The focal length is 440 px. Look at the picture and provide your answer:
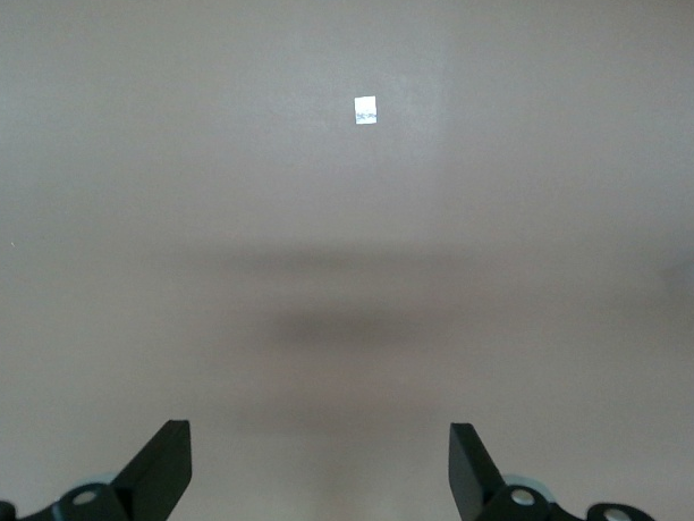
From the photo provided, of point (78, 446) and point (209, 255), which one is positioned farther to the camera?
point (78, 446)

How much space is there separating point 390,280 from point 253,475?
0.350 meters

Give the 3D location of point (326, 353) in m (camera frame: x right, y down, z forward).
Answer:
(-0.028, 0.124, 0.585)

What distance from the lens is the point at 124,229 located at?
0.551 metres

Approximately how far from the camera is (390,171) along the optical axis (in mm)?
530

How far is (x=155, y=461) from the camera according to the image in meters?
0.123

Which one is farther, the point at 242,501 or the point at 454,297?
the point at 242,501

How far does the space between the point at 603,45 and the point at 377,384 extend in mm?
491

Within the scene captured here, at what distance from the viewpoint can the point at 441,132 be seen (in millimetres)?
518

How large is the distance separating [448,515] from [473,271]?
37.2cm

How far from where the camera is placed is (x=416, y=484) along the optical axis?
0.629 metres

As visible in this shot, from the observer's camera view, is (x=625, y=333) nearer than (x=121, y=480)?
No

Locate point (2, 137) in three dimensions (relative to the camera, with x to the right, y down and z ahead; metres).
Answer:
(-0.414, -0.147, 0.528)

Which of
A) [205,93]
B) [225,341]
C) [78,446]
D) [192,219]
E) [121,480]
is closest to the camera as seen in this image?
[121,480]

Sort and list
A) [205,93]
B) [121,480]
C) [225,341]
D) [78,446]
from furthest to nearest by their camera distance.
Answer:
[78,446], [225,341], [205,93], [121,480]

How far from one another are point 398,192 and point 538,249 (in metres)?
0.190

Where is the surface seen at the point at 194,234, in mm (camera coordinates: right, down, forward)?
(-191, -33, 551)

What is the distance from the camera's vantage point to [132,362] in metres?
0.593

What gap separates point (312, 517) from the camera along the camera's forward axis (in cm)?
64.6

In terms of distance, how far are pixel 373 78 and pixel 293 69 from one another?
9.3 cm

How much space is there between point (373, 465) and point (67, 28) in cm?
67.2

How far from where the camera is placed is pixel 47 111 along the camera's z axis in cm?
52.0

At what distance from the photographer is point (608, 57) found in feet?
1.628
